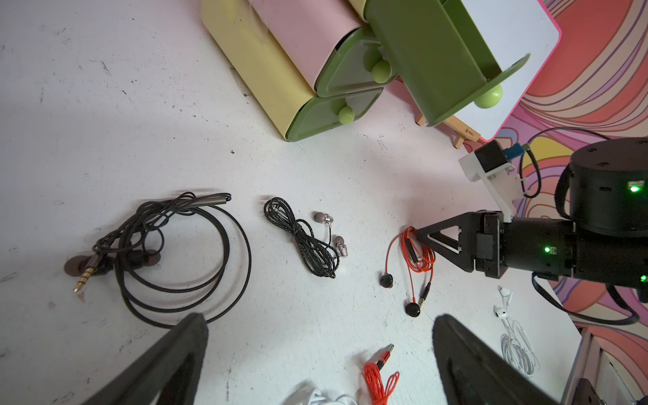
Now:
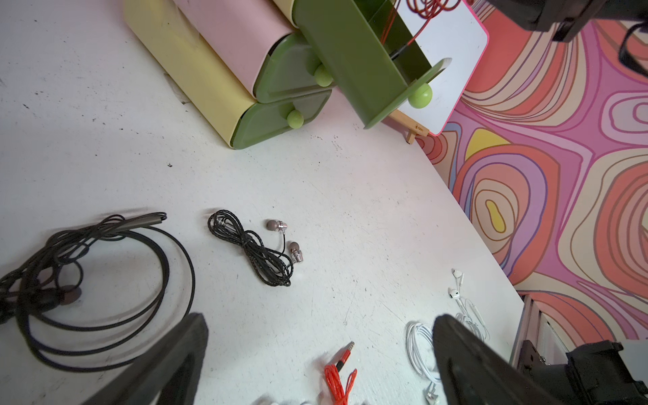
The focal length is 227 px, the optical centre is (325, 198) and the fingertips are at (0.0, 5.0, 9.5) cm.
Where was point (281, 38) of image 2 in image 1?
[349, 33]
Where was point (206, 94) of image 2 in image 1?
[267, 87]
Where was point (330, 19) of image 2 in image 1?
[404, 12]
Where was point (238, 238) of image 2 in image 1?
[290, 225]
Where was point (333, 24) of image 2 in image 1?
[407, 17]
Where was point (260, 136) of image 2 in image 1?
[312, 130]
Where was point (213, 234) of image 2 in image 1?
[268, 219]
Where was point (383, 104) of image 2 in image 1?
[454, 100]
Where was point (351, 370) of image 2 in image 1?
[392, 372]
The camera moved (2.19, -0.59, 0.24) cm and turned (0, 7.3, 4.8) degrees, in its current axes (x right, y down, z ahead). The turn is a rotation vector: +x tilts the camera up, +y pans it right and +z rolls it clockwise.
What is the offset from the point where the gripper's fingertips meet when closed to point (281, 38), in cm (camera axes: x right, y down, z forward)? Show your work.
Match in image 1: (349, 33)
Lens distortion: small
Corrected for the turn = (349, 33) rotated by (0, -7.3, -4.8) degrees = (306, 33)
Parallax in x = 306 - 281 = 25 px
Pixels from centre = 306 - 325 = -19 px
Depth = (focal length * move right - pixels from centre * move ahead) / parallax = (227 * 2.19 - (-19) * 0.24) / 25 = (497.13 - (-4.56)) / 25 = 501.69 / 25 = 20.1 cm
Right of the camera: about -3.9 cm
Down from the camera: about -13.3 cm
From the fingertips = (right, down, depth) - fingertips = (-3.9, -13.3, 20.1) - (0.0, 5.0, 9.5) = (-3.9, -18.3, 10.6) cm
Between the fingers? no
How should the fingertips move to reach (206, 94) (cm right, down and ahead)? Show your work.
Match in image 1: (267, 87)
Lens distortion: small, but non-square pixels can throw off triangulation
Depth by eye: about 24.9 cm
Right of the camera: about -13.1 cm
Down from the camera: about -10.7 cm
From the fingertips = (right, down, depth) - fingertips = (-13.1, -10.7, 24.9) - (0.0, 5.0, 9.5) = (-13.1, -15.7, 15.4) cm
Between the fingers? no
